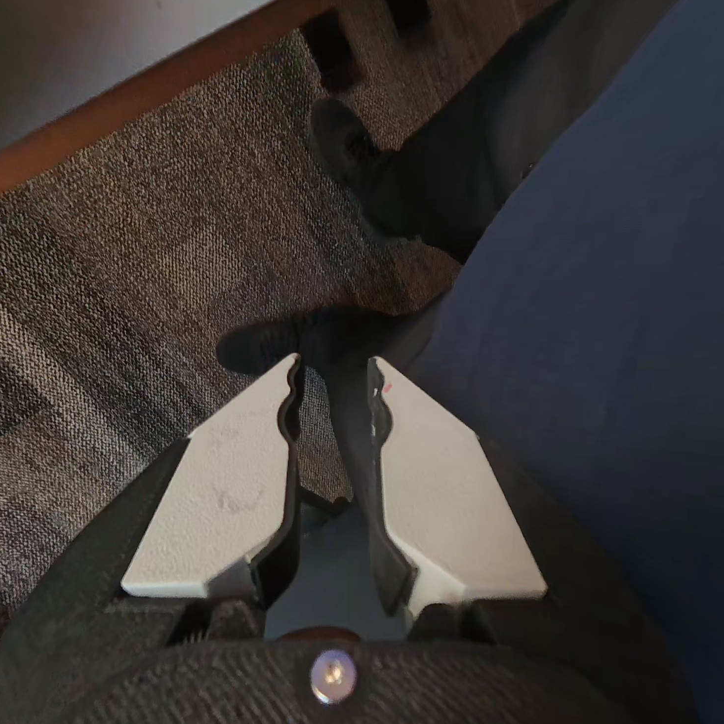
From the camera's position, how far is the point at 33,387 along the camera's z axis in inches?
27.41

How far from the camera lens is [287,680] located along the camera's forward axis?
45 mm

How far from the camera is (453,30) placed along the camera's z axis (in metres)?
0.912

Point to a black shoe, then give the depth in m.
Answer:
[341,140], 0.823 m

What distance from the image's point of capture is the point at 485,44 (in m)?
0.946

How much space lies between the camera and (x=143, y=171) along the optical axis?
2.369 feet

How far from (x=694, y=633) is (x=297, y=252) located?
33.45 inches

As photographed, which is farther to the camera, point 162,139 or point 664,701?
point 162,139

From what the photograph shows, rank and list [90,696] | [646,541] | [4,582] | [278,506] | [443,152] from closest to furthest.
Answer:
[90,696], [278,506], [646,541], [443,152], [4,582]

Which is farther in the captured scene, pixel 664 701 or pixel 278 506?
pixel 278 506

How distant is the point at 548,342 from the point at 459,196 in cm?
21.5

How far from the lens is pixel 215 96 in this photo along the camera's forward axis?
2.468 ft

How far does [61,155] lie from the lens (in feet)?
0.504

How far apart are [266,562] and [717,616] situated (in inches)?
3.85

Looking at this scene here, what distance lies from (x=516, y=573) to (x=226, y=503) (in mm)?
54

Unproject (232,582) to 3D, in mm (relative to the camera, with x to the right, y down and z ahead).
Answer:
(-22, 37, 61)

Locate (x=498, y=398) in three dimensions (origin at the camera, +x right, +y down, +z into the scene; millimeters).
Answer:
(46, 14, 138)

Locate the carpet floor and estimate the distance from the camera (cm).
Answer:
(69, 283), 69.8 cm

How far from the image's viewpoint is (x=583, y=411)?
0.376 ft
